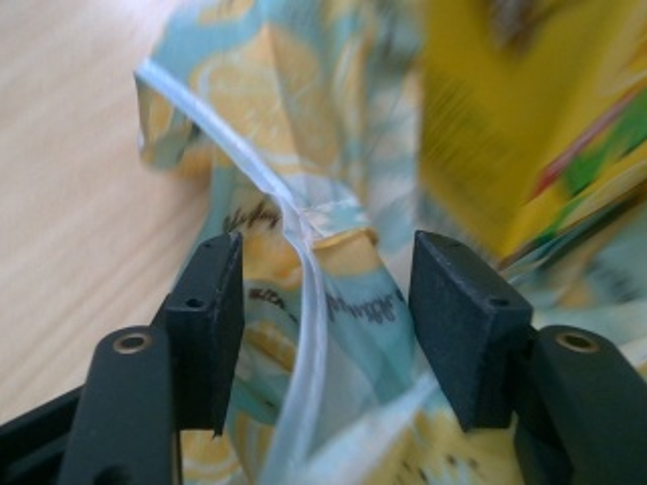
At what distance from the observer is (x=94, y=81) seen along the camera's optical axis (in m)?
0.268

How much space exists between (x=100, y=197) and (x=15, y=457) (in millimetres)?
181

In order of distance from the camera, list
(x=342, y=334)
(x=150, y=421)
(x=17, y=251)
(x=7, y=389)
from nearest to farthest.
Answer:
(x=150, y=421) < (x=342, y=334) < (x=7, y=389) < (x=17, y=251)

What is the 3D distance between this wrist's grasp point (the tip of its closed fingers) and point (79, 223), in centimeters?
15.5

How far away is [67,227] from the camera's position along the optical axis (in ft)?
0.688

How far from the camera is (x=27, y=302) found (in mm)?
191

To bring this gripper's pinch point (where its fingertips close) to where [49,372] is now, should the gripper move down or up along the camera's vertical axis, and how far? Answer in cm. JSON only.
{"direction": "down", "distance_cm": 4.6}

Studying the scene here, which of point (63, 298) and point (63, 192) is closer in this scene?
point (63, 298)

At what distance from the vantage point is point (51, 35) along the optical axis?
0.309m

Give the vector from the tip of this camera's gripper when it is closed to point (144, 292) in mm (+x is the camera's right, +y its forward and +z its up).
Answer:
(-76, 69, -14)

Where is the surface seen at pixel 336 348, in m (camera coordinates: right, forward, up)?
(0.003, 0.103, -0.025)

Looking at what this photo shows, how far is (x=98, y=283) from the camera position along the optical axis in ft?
0.621

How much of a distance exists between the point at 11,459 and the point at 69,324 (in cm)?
13.9

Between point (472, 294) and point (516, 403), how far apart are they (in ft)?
0.060

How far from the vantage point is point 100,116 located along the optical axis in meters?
0.249

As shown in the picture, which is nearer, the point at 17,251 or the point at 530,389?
the point at 530,389

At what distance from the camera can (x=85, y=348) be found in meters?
0.174

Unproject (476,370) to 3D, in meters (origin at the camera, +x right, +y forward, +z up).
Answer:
(0.025, 0.075, -0.021)

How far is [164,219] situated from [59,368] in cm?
7.8

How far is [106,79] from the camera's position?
0.875 ft

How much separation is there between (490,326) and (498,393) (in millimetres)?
13

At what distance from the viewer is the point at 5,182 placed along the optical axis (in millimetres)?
236

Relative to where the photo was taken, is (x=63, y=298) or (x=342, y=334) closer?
(x=342, y=334)

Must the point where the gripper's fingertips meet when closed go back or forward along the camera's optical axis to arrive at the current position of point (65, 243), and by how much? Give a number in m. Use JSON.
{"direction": "forward", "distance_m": 0.091}

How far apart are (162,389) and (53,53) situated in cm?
33.2

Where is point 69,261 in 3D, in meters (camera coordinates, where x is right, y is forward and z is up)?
(-0.121, 0.198, -0.009)

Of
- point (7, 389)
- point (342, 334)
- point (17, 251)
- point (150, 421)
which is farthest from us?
point (17, 251)
